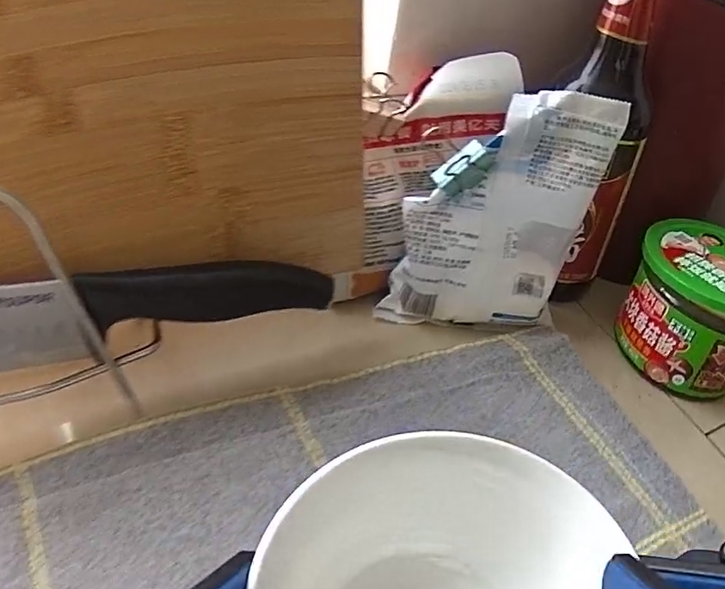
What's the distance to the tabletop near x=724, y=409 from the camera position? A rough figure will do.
369 mm.

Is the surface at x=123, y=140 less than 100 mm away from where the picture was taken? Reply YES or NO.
NO.

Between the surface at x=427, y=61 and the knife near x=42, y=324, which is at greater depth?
The surface at x=427, y=61.

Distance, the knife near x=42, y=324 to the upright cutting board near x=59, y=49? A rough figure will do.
126 mm.

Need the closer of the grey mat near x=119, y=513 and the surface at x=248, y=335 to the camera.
The grey mat near x=119, y=513.

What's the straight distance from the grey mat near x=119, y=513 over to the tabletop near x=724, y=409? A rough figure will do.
368 mm.

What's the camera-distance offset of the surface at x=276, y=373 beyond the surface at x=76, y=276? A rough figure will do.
85 mm.

